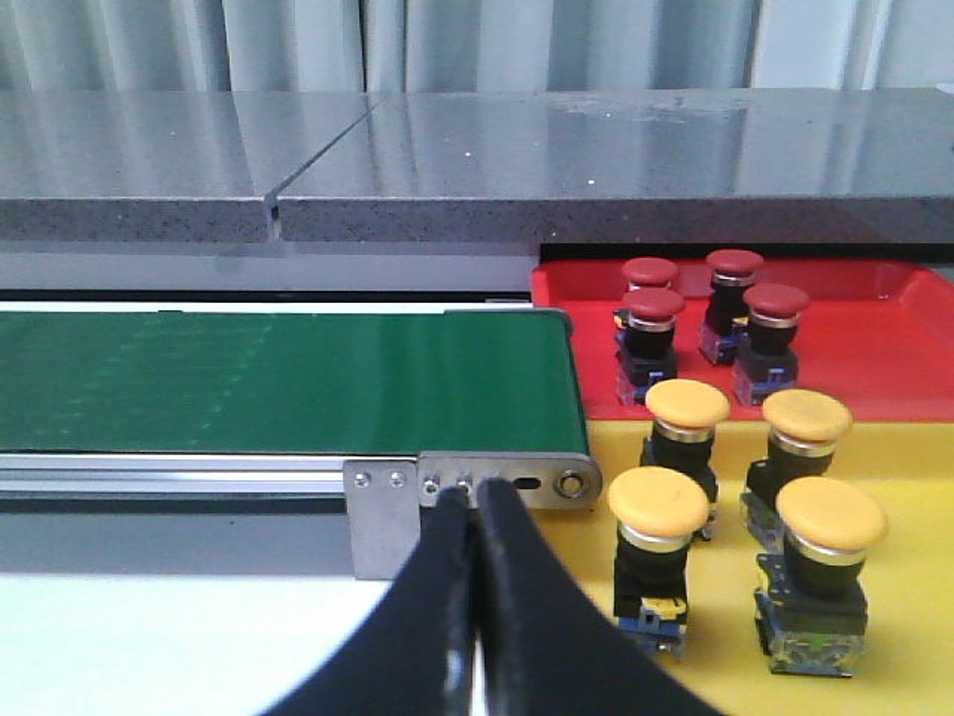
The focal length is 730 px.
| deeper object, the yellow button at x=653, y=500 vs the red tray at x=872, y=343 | red tray |
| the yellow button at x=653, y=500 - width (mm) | 37 |
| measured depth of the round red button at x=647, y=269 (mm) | 493 |
